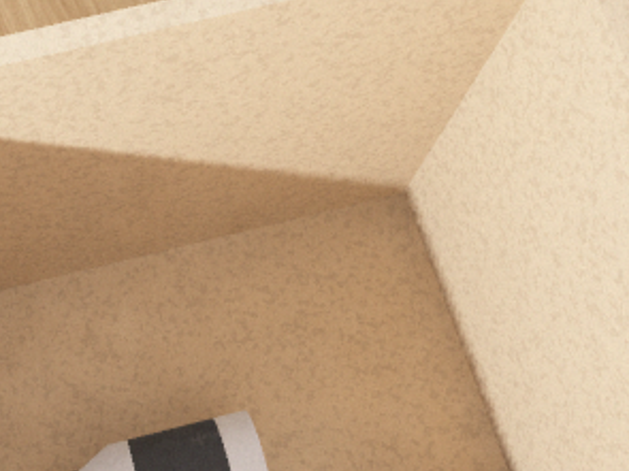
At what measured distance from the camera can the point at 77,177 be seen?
379 mm

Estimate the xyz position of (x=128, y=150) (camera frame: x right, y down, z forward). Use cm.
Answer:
(-7.0, -3.2, 37.0)

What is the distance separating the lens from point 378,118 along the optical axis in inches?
16.49

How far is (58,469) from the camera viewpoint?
1.496 ft

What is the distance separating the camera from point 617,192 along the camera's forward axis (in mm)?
337

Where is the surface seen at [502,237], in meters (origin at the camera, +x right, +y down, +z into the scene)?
(0.074, 0.000, 0.428)

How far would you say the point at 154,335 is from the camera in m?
0.483

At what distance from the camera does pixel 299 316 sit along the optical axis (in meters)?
0.498

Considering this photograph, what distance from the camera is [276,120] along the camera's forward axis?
0.387 metres

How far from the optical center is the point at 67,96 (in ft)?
1.032

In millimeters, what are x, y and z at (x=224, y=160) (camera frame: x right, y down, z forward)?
(-37, -31, 410)

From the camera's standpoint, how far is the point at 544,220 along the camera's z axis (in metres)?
0.388
